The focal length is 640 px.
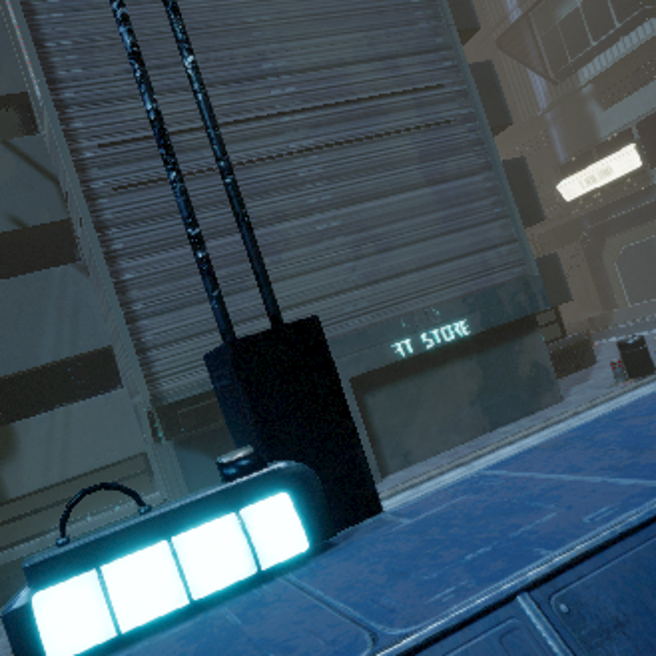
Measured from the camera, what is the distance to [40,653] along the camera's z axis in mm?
2204

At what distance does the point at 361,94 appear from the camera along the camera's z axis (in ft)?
46.2

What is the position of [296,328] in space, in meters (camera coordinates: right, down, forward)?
(-0.19, 0.01, 3.56)

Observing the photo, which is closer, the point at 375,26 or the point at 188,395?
the point at 188,395

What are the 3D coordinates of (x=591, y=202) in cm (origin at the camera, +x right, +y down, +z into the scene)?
(1431, -679, 3662)

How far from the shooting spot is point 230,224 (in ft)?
40.7

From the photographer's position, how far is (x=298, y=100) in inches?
530

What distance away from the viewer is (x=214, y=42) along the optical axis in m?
12.9

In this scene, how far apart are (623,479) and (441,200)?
1252 centimetres

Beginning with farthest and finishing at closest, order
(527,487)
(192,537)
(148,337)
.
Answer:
(148,337) > (527,487) > (192,537)

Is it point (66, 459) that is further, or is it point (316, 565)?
point (66, 459)

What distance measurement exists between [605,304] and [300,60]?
29.4m

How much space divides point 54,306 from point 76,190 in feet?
11.5

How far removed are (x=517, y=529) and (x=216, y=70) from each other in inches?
489

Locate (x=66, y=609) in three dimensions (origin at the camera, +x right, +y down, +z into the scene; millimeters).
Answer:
(-964, 1035, 2228)

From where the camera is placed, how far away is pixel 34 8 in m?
11.6

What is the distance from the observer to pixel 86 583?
2291 millimetres

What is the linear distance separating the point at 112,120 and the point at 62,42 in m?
1.64

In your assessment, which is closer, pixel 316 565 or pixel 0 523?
pixel 316 565

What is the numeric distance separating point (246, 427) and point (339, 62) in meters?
12.2

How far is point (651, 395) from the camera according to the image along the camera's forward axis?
372 centimetres

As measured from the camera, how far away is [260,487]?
263 centimetres

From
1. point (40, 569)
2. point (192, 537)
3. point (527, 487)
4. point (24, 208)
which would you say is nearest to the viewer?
point (40, 569)
